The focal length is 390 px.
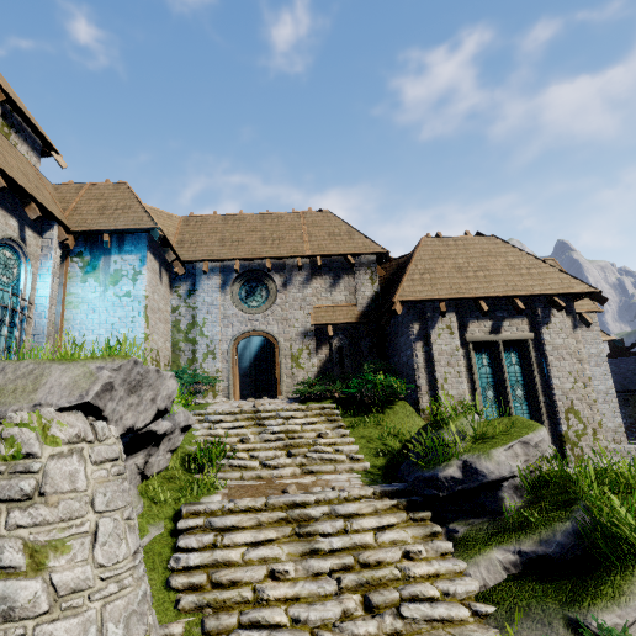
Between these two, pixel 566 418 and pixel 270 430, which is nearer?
pixel 270 430

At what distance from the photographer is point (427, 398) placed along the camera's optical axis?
43.5 feet

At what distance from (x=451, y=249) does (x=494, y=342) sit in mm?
4123

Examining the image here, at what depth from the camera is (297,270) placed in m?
17.0

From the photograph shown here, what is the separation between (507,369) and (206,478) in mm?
10524

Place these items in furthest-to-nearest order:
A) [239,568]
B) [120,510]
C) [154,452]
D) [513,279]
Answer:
[513,279] → [154,452] → [239,568] → [120,510]

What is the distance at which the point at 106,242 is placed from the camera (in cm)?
1297

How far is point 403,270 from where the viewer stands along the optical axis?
54.8 feet

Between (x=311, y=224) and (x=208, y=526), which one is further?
(x=311, y=224)

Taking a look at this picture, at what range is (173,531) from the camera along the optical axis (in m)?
7.17

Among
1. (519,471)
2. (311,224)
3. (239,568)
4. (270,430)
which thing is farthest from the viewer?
(311,224)

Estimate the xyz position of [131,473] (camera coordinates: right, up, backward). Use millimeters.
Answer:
(-3721, -3094, -7557)

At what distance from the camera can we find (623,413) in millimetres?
33379

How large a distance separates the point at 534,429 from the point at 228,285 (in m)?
12.2

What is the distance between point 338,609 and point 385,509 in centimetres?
245

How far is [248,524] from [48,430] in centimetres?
427

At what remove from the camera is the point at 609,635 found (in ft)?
16.4

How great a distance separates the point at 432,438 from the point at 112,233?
482 inches

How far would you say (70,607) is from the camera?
359 cm

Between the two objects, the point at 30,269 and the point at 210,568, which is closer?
the point at 210,568

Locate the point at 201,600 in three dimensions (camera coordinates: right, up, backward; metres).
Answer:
(-1.73, -4.18, -5.67)

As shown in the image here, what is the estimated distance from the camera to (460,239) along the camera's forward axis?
648 inches

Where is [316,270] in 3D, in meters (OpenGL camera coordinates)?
(-0.14, 2.06, -17.23)
